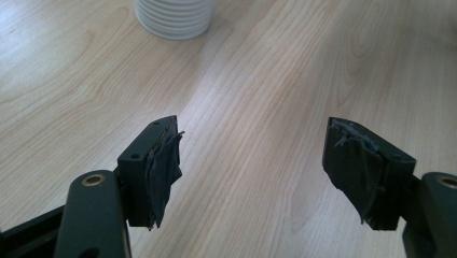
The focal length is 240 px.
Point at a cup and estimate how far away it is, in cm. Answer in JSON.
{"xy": [177, 18], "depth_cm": 19.7}
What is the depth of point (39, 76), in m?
0.175
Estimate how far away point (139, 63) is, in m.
0.197
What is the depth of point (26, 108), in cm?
16.3
